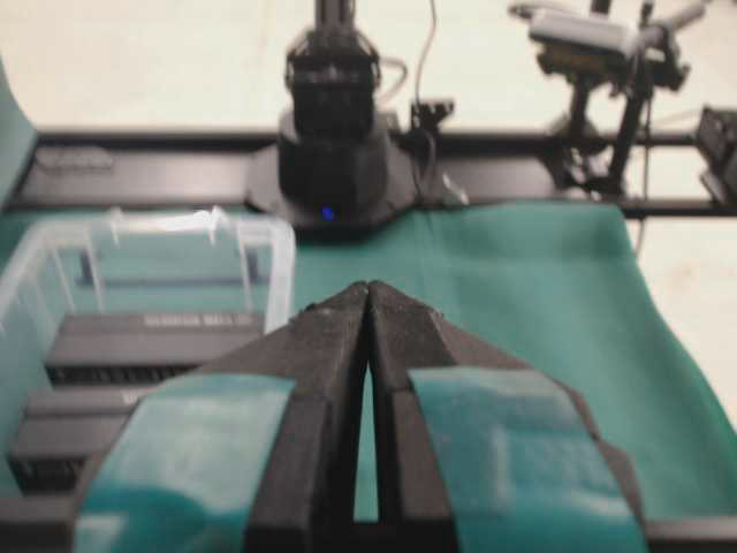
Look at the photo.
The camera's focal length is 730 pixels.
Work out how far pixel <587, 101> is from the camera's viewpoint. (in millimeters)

That's 685 millimeters.

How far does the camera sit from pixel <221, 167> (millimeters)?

About 689 millimeters.

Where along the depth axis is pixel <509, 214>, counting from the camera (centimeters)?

Approximately 64.8 centimeters.

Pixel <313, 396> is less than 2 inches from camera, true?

No

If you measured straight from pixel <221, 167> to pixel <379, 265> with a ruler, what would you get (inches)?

~7.5 inches

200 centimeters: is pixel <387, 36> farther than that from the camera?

No

